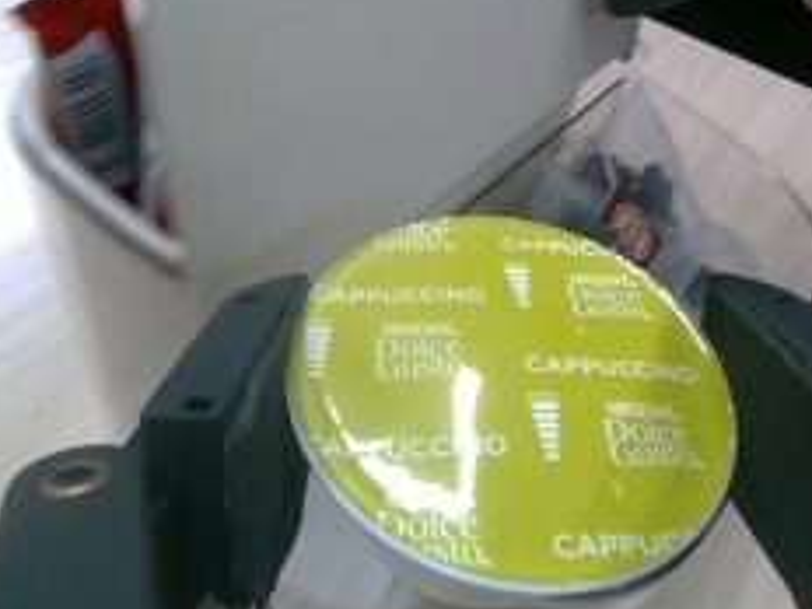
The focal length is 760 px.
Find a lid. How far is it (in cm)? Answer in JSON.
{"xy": [512, 404], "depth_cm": 7.7}
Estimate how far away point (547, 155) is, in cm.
21.6
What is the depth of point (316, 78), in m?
0.120
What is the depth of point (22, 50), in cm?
40.4
